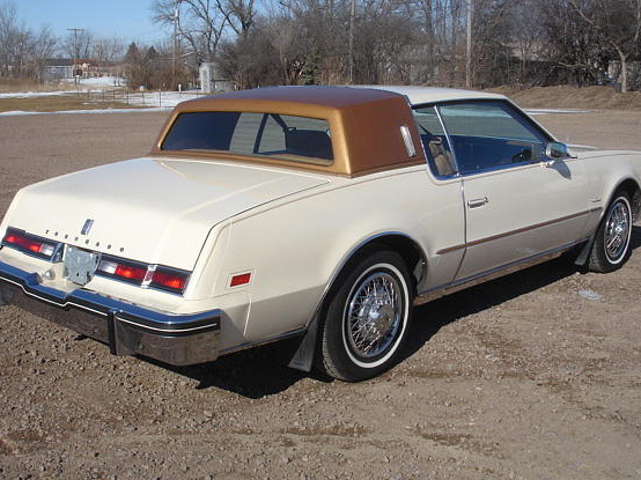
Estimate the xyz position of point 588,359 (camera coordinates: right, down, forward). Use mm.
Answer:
(1586, 706, 4522)

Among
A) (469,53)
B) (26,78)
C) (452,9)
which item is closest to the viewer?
(469,53)

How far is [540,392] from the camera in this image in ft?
13.3

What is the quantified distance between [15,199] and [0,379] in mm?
1017

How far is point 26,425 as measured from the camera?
3682mm

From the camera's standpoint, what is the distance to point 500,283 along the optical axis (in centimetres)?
611

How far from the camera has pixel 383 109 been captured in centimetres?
443

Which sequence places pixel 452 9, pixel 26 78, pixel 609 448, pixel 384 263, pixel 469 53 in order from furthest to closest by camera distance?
pixel 26 78
pixel 452 9
pixel 469 53
pixel 384 263
pixel 609 448

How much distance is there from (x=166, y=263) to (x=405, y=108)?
6.04 ft

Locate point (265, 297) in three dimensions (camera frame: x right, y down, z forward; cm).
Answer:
(-25, 27, 355)

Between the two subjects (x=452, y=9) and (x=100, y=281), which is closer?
(x=100, y=281)

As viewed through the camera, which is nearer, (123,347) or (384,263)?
(123,347)

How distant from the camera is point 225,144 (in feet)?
15.9

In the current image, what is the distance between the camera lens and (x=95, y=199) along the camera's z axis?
3964 millimetres

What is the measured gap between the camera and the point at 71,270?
3.84 meters

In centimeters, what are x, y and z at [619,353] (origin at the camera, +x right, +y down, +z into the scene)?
(181, 69, 461)

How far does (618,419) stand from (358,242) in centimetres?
156

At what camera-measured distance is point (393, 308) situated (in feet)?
14.2

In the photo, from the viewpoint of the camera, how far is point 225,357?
4.60 m

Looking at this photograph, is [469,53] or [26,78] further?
[26,78]

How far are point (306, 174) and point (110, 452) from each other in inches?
68.0

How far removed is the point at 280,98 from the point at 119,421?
2103 mm

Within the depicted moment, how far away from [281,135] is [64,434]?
2.11 metres
